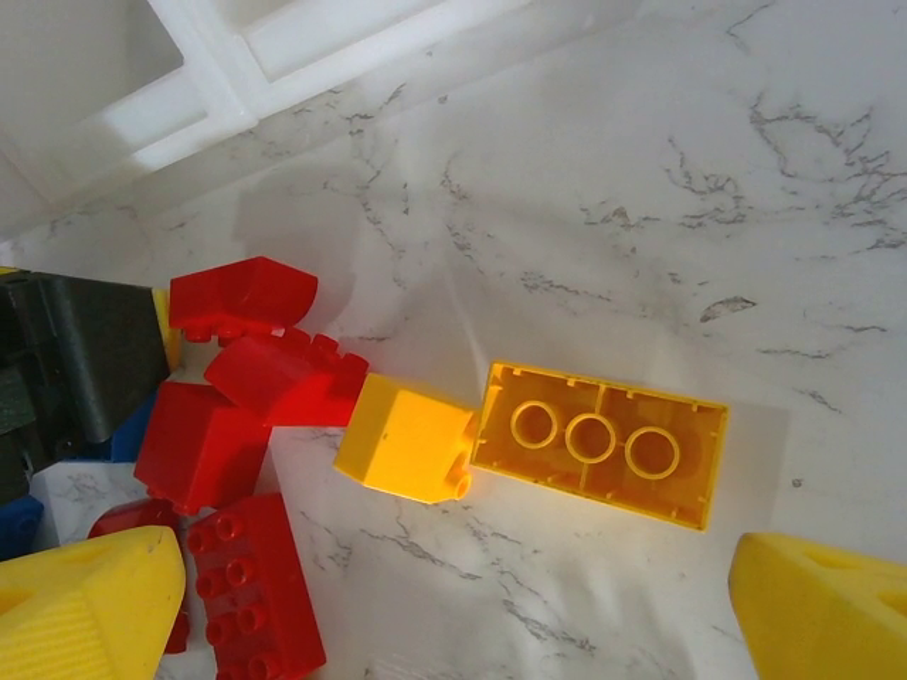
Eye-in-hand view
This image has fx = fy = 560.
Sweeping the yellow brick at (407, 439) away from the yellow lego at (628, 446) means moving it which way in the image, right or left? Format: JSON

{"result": "left"}

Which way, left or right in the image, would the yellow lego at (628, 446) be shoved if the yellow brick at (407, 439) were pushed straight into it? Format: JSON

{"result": "right"}

